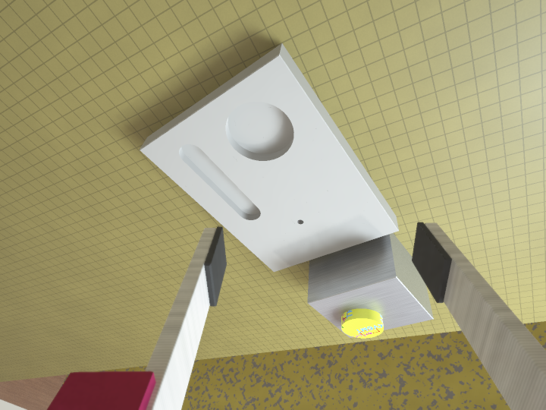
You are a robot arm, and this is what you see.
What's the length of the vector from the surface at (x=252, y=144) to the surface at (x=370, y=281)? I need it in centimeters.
14.0

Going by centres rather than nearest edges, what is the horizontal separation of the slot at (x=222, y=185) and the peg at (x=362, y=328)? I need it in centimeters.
16.6

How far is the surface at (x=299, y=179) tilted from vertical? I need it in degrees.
90

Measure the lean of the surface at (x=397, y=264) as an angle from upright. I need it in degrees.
1

